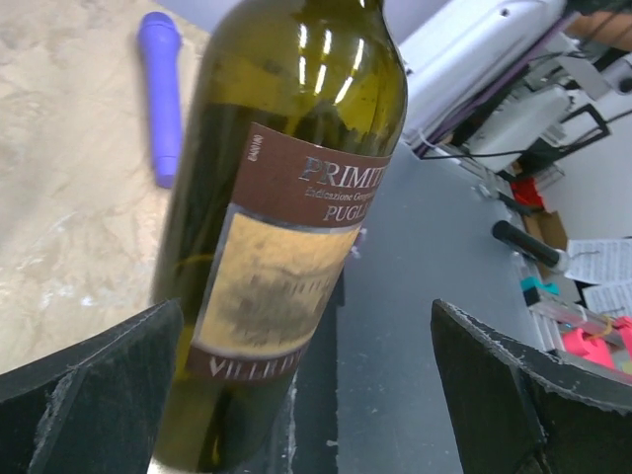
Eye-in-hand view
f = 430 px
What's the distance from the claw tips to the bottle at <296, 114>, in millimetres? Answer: Around 67 millimeters
